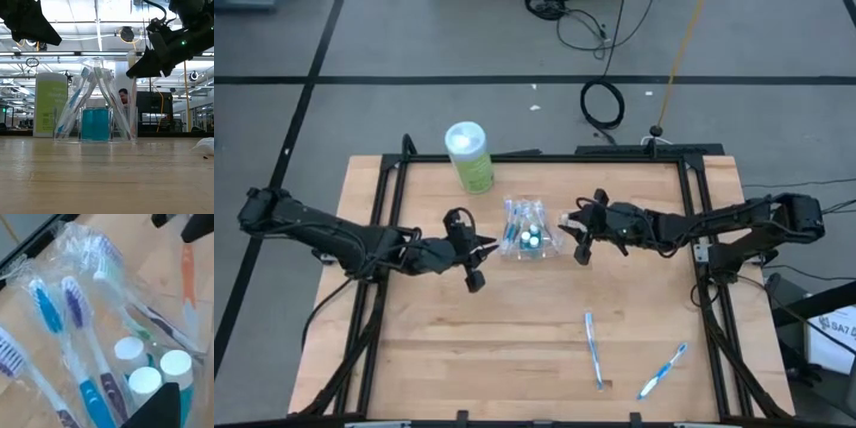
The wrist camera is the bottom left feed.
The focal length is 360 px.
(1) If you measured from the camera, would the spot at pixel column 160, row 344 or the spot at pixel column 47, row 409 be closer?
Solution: the spot at pixel column 160, row 344
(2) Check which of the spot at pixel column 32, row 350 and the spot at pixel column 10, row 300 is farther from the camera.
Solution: the spot at pixel column 10, row 300
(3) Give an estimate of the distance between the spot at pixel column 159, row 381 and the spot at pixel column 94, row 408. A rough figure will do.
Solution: 48mm
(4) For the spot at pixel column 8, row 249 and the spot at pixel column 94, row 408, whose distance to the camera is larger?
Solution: the spot at pixel column 8, row 249
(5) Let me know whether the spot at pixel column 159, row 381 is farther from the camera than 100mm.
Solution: yes
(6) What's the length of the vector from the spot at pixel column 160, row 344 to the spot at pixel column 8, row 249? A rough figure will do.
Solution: 2062mm
